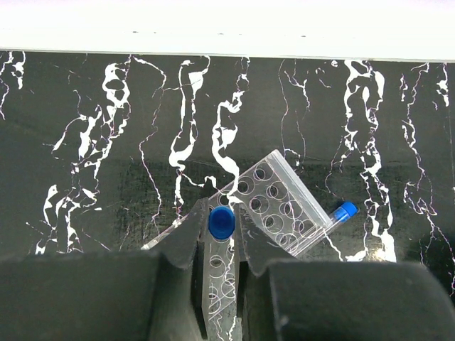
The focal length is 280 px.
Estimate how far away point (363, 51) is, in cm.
27.1
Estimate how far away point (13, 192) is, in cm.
24.7
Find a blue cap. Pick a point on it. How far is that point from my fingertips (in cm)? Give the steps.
Where the fingertips would meet: pixel (225, 209), depth ~ 14.9 cm
Blue cap: pixel (222, 222), depth ~ 12.7 cm
Forward = object depth - fingertip depth = 12.7 - 14.9 = -2.2 cm
Right of the fingertips ~ -0.1 cm
Down from the fingertips ~ 0.3 cm
Total distance = sqrt(forward**2 + right**2 + down**2) = sqrt((-2.2)**2 + (-0.1)**2 + 0.3**2) = 2.2 cm
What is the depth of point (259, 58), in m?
0.268
